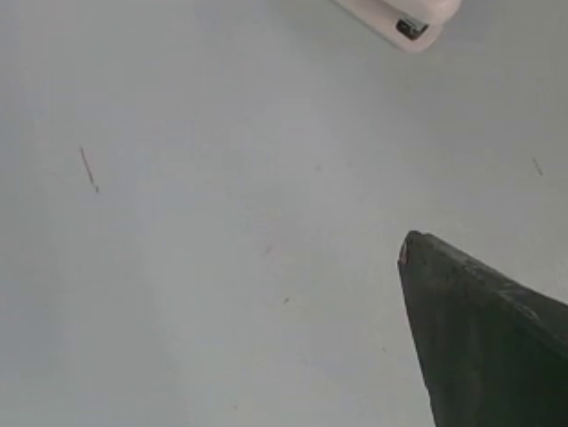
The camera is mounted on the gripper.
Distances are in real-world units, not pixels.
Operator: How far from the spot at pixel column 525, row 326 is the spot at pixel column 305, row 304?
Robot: about 27.4 cm
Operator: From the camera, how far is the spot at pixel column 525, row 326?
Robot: about 10.2 cm
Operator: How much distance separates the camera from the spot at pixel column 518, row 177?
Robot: about 39.2 cm
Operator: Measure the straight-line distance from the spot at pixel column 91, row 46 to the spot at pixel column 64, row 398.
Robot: about 18.3 cm
